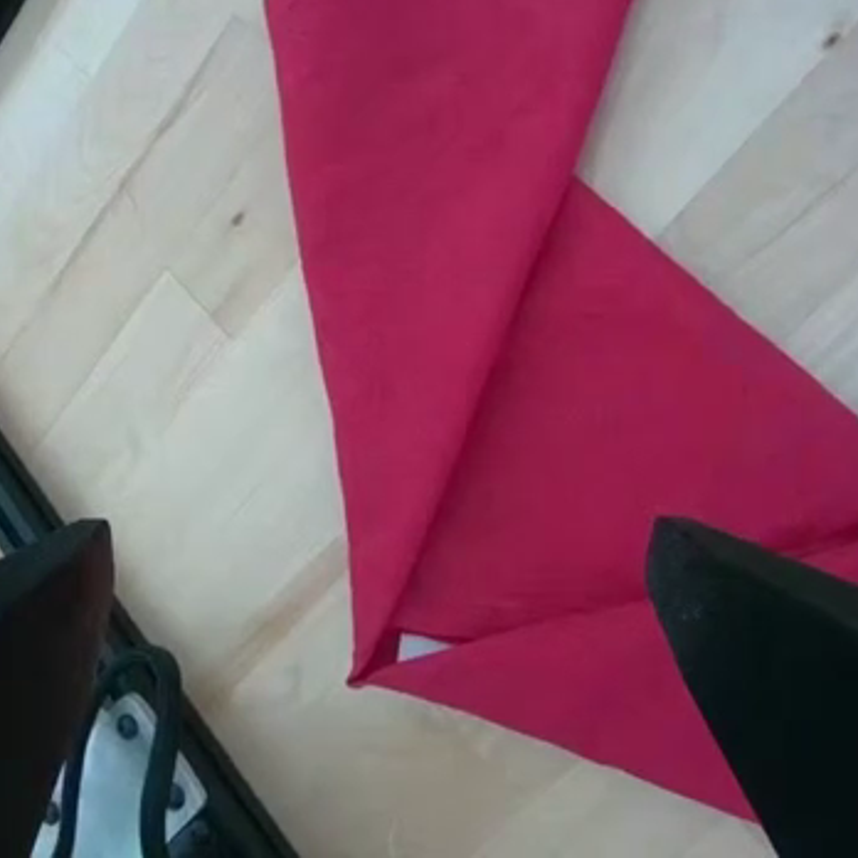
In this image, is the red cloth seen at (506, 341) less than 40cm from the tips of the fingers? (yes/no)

Yes.

